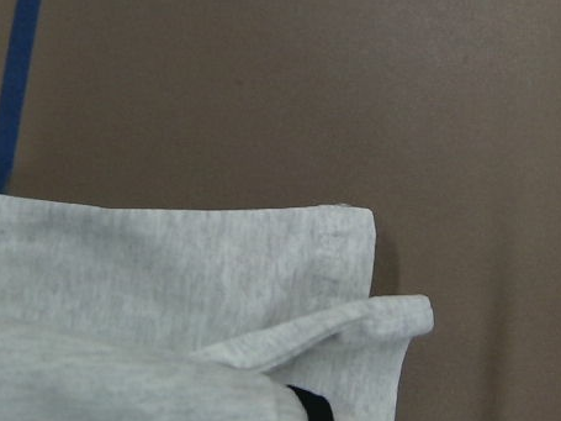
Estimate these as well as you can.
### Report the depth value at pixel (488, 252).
0.222m.

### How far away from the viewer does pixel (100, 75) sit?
0.225m.

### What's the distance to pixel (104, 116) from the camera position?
0.224m.

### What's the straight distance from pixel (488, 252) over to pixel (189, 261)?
0.114m.

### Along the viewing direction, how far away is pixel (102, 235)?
0.210m.

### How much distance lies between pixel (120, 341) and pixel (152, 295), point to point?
0.020m.

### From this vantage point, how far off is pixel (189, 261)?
0.208m.

